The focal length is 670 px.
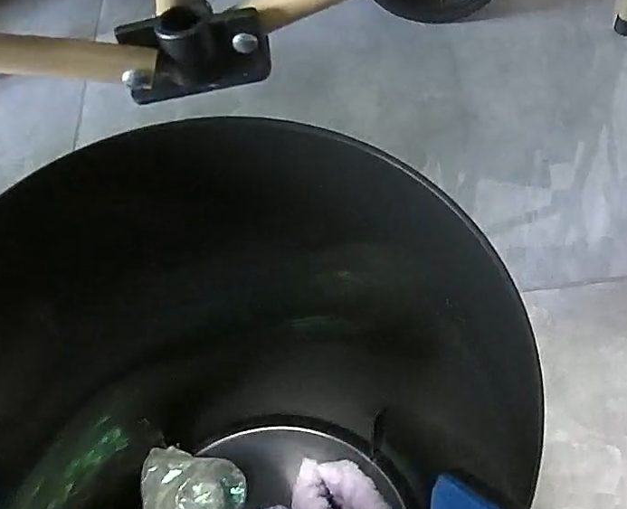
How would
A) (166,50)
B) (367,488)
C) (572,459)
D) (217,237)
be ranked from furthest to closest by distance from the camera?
(572,459)
(367,488)
(217,237)
(166,50)

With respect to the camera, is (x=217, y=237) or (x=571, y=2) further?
(x=571, y=2)

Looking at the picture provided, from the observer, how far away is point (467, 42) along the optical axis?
68.7 centimetres

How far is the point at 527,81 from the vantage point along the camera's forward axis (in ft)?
2.123

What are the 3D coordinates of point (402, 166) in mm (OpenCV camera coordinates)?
(30, -29, 221)

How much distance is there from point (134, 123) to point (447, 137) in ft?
1.003

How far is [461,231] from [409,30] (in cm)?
55.0

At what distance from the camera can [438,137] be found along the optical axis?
607 millimetres

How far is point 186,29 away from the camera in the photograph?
21.6 cm

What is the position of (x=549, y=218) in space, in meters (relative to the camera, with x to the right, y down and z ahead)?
(0.201, -0.033, 0.547)

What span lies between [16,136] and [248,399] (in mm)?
439

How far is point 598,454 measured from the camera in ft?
1.403

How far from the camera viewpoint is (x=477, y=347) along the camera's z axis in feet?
0.744

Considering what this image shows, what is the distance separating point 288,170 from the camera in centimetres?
25.2

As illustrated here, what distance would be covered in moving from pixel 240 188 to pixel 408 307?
0.083 meters

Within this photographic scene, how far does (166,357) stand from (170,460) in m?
0.094

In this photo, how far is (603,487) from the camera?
41.3 centimetres

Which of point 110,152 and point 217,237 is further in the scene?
point 217,237

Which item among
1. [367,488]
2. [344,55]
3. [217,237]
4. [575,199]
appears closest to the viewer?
[217,237]

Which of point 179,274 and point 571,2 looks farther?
point 571,2

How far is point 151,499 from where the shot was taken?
381 millimetres

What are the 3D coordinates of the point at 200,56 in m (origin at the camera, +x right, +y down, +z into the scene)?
(-0.035, -0.065, 0.211)

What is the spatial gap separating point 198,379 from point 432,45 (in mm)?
474
